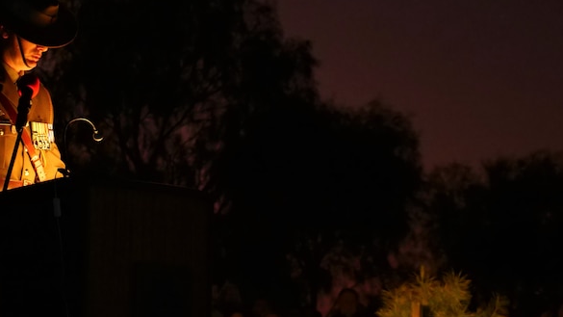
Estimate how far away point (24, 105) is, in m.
4.602
